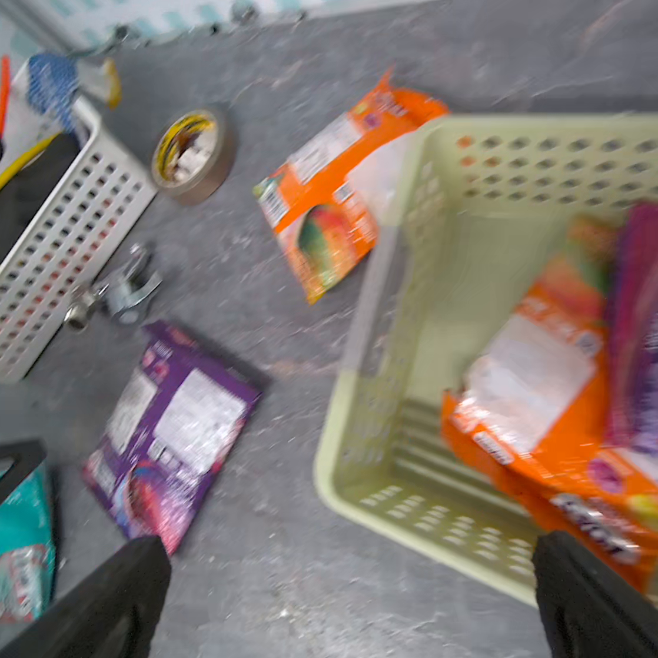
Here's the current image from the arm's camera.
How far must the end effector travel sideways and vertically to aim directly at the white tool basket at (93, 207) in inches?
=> Move the gripper 10.3 inches to the left and 1.0 inches up.
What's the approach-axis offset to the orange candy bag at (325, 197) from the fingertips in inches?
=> That'd be 10.3 inches.
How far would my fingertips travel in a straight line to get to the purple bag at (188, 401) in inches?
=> About 10.5 inches from the purple bag at (188, 401).
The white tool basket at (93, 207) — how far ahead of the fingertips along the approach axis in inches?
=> I'd say 13.7 inches.
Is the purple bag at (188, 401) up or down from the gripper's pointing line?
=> For pointing at the purple bag at (188, 401), the required vertical shift in the gripper frame is down.
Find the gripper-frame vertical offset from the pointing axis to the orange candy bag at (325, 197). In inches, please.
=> Looks like 1.8 inches up.
